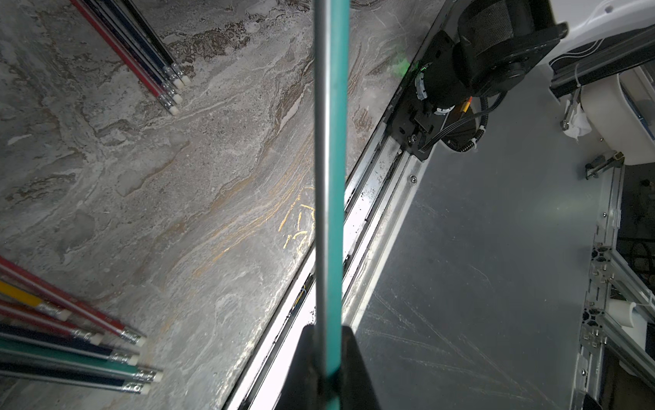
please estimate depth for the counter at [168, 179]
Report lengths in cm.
approximately 23.1 cm
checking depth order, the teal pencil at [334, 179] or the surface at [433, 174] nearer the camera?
the teal pencil at [334, 179]
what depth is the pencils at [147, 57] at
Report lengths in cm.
approximately 23.3 cm
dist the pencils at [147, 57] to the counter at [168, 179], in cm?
approximately 10.6 cm
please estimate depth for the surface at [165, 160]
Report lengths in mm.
approximately 231 mm
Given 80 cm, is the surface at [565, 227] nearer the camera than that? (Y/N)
Y
